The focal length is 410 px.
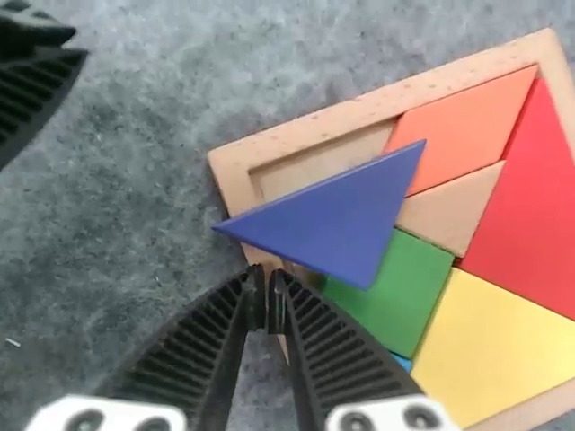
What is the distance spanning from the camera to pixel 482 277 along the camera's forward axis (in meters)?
0.133

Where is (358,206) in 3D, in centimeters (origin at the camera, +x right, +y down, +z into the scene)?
(2.3, -0.1, 12.1)

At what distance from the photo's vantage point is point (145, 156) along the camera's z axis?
0.130 metres

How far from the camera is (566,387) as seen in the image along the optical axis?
137mm

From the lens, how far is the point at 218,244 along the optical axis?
5.23 inches

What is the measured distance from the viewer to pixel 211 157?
4.89 inches

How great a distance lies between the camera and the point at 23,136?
0.077 m

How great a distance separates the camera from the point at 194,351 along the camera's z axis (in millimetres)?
91

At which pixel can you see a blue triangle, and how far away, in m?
[333, 224], 0.120 m

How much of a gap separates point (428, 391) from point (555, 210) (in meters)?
0.073

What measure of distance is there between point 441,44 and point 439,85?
0.020 metres

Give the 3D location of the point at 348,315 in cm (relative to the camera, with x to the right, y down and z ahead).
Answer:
(1.7, 2.6, 10.3)

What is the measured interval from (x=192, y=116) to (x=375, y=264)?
74mm

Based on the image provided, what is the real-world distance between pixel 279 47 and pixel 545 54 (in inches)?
3.46

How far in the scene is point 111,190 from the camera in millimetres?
129
